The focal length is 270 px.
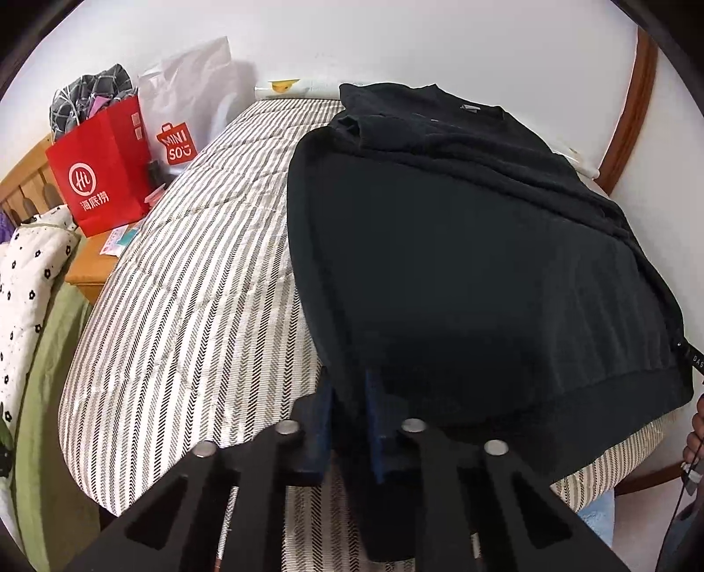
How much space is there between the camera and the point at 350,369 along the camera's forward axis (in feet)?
0.381

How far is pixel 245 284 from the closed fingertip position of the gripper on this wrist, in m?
0.080

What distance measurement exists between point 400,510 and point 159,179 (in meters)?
0.657

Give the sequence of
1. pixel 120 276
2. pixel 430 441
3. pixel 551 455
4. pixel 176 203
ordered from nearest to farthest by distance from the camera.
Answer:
pixel 430 441, pixel 551 455, pixel 120 276, pixel 176 203

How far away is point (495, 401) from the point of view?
0.116 m

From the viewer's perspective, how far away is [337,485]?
0.092m

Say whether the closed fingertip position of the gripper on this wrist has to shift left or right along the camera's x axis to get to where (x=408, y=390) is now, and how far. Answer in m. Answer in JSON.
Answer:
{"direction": "right", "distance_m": 0.028}

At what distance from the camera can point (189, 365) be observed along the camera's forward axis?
119 mm

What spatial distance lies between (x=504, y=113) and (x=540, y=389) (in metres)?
0.573

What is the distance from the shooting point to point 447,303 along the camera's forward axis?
14.3 cm

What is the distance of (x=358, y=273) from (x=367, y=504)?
4.59 inches

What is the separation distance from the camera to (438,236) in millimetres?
173

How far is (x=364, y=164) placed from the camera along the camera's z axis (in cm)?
21.5

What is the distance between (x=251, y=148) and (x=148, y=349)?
26.4cm

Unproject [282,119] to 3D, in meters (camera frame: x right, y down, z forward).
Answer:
(-0.101, -0.285, 0.336)

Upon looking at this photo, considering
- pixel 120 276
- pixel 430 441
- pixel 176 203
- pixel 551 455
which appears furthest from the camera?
pixel 176 203

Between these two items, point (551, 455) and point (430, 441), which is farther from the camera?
point (551, 455)

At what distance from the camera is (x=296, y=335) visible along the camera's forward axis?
135 mm

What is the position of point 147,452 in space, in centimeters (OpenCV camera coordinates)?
(-9.9, 7.3, 8.9)

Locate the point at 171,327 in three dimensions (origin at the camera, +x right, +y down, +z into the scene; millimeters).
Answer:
(-102, 14, 131)

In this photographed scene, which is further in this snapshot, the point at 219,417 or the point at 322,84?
the point at 322,84

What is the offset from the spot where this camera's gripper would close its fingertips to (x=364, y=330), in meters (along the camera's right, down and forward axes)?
(0.008, -0.022, 0.001)

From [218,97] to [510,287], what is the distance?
0.565 m

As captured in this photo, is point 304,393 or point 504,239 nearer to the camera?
point 304,393

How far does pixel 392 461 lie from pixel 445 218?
0.172 meters

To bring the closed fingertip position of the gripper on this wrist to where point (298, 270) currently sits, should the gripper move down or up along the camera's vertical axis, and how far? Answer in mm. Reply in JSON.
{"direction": "up", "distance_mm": 52}

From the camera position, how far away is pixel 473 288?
15.1 cm
